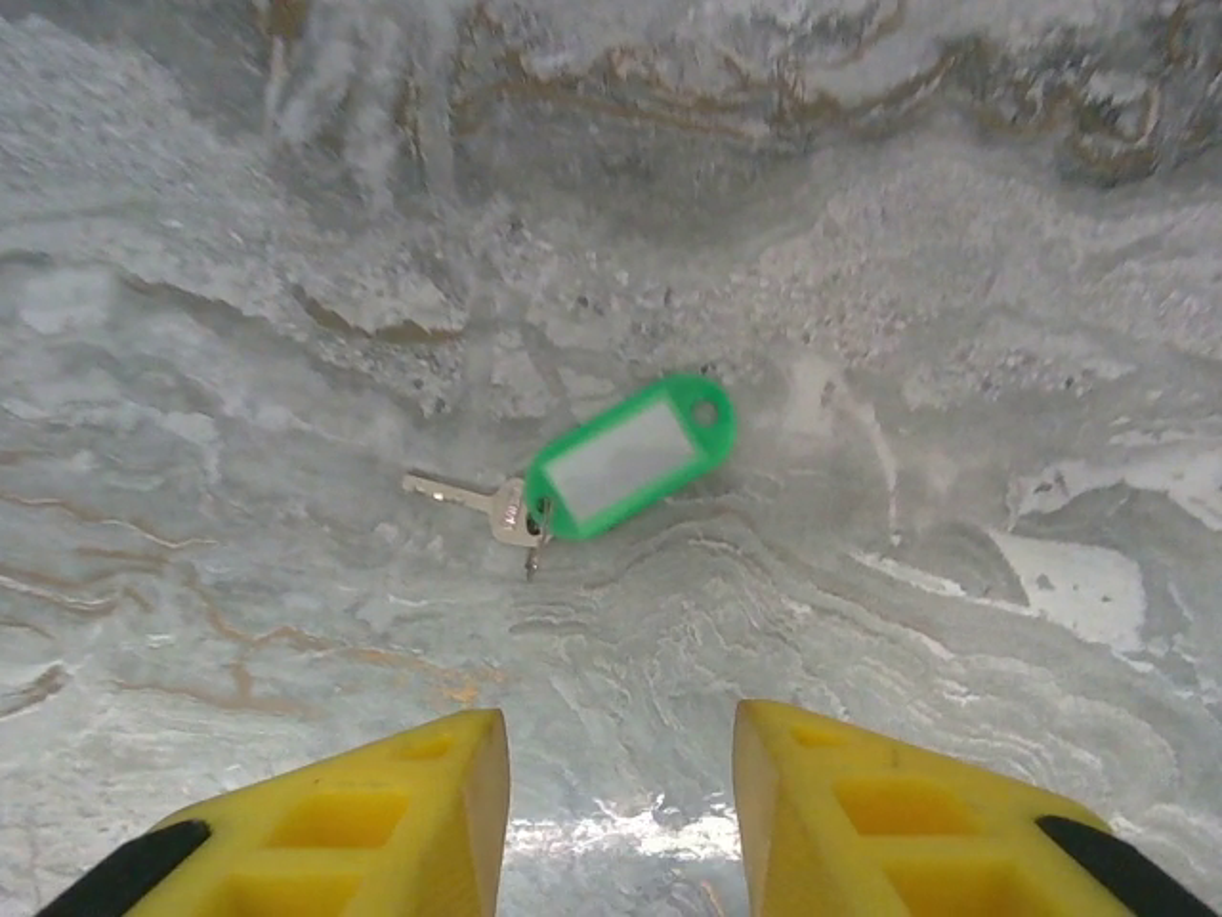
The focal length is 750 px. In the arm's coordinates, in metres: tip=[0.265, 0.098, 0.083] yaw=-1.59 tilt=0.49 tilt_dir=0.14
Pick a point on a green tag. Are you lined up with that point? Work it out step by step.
Green tag: pixel (663, 438)
Spot straight below the gripper: (647, 636)
Gap right in the image ≈ 0.004 m
Gap up in the image ≈ 0.043 m
Image right, in the arm's axes = (cos(yaw), sin(yaw)) = (cos(-1.59), sin(-1.59)) = (-0.019, -1.000)
Image up, in the arm's axes = (-sin(yaw), cos(yaw)) = (1.000, -0.019)
Move = gap right × image right + gap up × image up = 0.004 × (-0.019, -1.000) + 0.043 × (1.000, -0.019) = (0.043, -0.005) m
New position = tip + move = (0.265, 0.098) + (0.043, -0.005) = (0.308, 0.093) m
Distance to move = √(0.043² + (-0.005)²) = 0.043 m
Lined up (within 0.02 m)? 0.043 ≥ 0.02, so no
